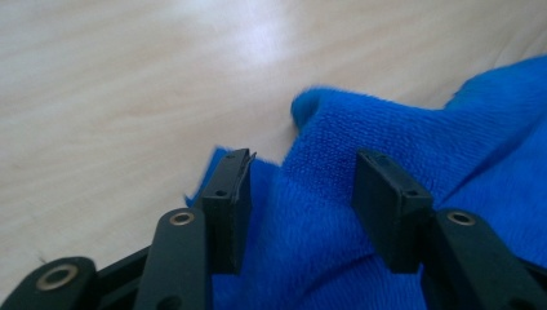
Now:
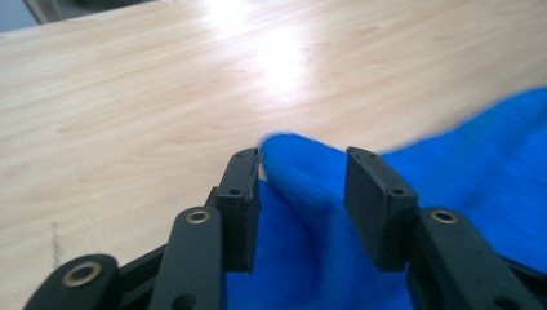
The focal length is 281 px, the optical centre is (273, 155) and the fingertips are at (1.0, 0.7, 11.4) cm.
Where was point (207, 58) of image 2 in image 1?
[166, 13]
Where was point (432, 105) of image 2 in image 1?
[429, 57]
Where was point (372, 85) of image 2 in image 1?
[359, 38]
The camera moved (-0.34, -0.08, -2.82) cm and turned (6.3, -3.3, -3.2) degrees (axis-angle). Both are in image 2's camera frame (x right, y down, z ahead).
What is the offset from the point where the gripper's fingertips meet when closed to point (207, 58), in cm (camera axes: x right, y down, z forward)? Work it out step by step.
In image 1: (166, 13)
Lens distortion: small
Without the rotation = (166, 13) rotated by (-6.3, 3.3, 3.2) degrees = (195, 47)
Parallax in x = 195 - 207 = -12 px
Pixels from centre = 195 - 273 = -78 px
Depth = (focal length · move right - pixels from centre · move ahead) / parallax = (281 · (-0.34) - (-78) · (-2.82)) / (-12) = (-95.54 - 219.96) / (-12) = -315.5 / (-12) = 26.3 cm
Right of the camera = (x - centre x) · depth / focal length = (207 - 273) · 26.3 / 281 = -6.2 cm
Down from the camera = (y - centre y) · depth / focal length = (58 - 155) · 26.3 / 281 = -9.1 cm
Offset = (right, down, depth) - fingertips = (-6.2, -9.1, 26.3) - (1.0, 0.7, 11.4) = (-7.2, -9.8, 14.9) cm
Would closing now pinch that exact spot? no
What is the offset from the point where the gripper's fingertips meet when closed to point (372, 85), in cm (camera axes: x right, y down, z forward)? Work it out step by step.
In image 1: (359, 38)
Lens distortion: small
Without the rotation = (359, 38) rotated by (-6.3, 3.3, 3.2) degrees = (379, 76)
Parallax in y = 76 - 85 = -9 px, too small to triangulate
Estimated depth ≈ 25.0 cm
Right of the camera = (x - centre x) · depth / focal length = (372 - 273) · 25.0 / 281 = 8.8 cm
Down from the camera = (y - centre y) · depth / focal length = (85 - 155) · 25.0 / 281 = -6.2 cm
Offset = (right, down, depth) - fingertips = (8.8, -6.2, 25.0) - (1.0, 0.7, 11.4) = (7.8, -6.9, 13.6) cm
Would closing now pinch that exact spot? no
